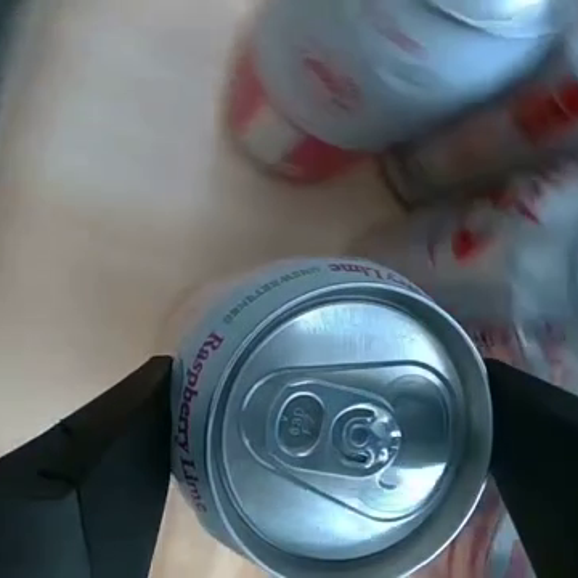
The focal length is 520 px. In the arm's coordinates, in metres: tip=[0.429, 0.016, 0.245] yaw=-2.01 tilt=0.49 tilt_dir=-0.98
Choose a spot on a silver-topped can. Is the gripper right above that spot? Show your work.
Silver-topped can: pixel (329, 424)
Going straight down, the gripper lands at: (341, 377)
Offset right in the image ~ -0.010 m
Offset up in the image ~ -0.006 m
Image right, in the arm's axes = (cos(yaw), sin(yaw)) = (cos(-2.01), sin(-2.01)) = (-0.425, -0.905)
Image up, in the arm's axes = (-sin(yaw), cos(yaw)) = (0.905, -0.425)
Move = offset right * image right + offset up * image up = -0.010 * (-0.425, -0.905) + (-0.006) * (0.905, -0.425) = (-0.001, 0.012) m
Goal = tip + move = (0.429, 0.016) + (-0.001, 0.012) = (0.428, 0.028) m
Length of the move = sqrt((-0.001)**2 + 0.012**2) = 0.012 m
Lined up (within 0.02 m)? 0.012 < 0.02, so yes
